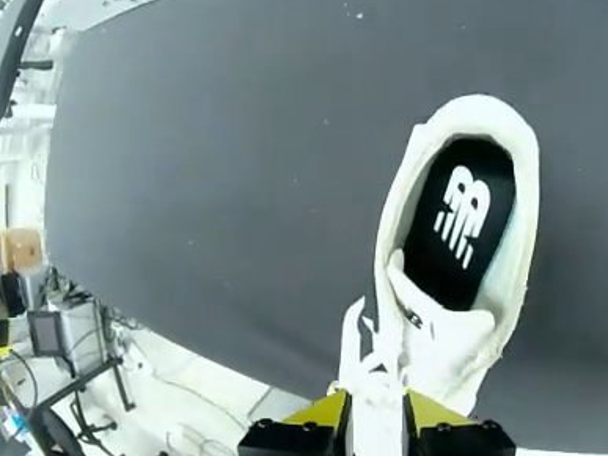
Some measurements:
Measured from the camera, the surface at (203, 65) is 11.9 inches away.
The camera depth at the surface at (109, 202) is 14.7 inches.
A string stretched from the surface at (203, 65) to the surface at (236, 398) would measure 52.8 inches.
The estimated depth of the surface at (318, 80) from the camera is 10.1 inches.
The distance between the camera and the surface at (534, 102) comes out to 7.6 inches.
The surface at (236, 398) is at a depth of 50.8 inches.
